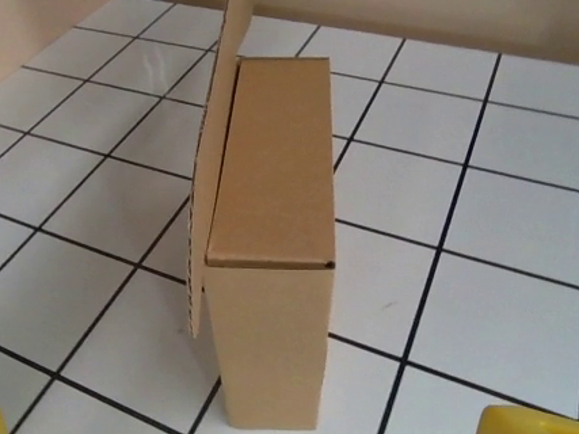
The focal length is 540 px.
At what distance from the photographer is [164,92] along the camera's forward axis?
558mm

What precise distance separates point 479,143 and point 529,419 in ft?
1.426

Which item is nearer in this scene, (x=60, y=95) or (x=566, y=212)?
(x=566, y=212)

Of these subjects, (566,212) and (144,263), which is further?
(566,212)

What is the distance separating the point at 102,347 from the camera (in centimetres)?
34.6

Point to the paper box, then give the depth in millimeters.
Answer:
(269, 208), 224 millimeters

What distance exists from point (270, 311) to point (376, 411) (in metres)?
0.135

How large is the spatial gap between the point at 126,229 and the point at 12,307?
0.103 m

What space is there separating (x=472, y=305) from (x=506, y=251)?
0.059 m

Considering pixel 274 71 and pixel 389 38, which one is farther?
pixel 389 38

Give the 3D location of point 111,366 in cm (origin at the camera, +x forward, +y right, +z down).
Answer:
(33.6, -11.6, 9.8)

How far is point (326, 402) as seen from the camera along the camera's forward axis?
32.2 cm

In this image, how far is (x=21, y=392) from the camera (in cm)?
32.3

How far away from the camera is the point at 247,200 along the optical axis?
0.228 metres

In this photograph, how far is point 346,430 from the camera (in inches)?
12.21

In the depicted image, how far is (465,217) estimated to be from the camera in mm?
427

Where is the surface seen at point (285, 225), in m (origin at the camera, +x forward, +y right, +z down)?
(0.217, -0.002, 0.004)

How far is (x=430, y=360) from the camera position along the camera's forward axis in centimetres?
34.2
